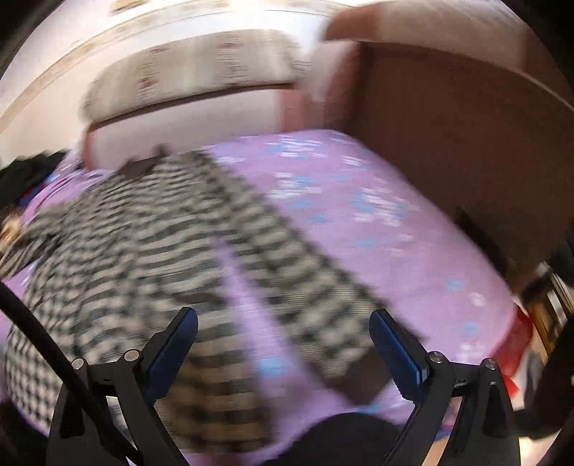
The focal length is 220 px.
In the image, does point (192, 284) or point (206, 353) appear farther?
point (192, 284)

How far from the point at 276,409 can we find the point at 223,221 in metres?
0.252

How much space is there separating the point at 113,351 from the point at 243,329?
6.11 inches

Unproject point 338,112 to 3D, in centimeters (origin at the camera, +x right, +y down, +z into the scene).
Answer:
(18.4, -45.1, 62.6)

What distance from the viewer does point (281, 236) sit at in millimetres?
266

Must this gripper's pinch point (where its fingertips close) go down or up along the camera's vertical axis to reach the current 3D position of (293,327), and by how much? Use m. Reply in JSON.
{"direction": "down", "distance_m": 0.040}

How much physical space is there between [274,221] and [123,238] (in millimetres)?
247

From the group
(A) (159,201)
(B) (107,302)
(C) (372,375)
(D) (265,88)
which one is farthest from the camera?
(D) (265,88)

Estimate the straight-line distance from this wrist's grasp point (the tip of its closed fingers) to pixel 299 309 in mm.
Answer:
84

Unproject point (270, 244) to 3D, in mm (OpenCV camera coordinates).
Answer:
(-16, -3, 257)

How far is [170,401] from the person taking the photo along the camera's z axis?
14.4cm

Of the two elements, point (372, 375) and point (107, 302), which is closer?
point (372, 375)

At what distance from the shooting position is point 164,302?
0.724 feet

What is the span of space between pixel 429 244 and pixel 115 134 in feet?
2.765

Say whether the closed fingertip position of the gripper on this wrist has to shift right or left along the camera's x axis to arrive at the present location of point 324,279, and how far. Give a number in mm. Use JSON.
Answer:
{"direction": "right", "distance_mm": 43}

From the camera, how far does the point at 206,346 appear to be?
188 millimetres

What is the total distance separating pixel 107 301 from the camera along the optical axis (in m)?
0.209

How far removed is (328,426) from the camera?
14.0 cm

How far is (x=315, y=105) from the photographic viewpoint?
60.5 centimetres

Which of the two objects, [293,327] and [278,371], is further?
[293,327]

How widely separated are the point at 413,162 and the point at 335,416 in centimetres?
50.5

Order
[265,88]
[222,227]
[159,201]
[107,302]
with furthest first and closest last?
[265,88]
[159,201]
[222,227]
[107,302]

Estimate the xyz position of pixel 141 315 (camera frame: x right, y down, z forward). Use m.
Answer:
(-0.162, 0.078, 0.204)

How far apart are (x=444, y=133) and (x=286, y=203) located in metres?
0.362

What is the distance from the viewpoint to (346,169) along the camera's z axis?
1.427ft

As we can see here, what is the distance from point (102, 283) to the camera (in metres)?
0.225

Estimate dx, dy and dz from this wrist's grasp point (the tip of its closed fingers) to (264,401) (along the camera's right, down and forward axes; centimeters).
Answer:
(-1.8, 9.9, 2.8)
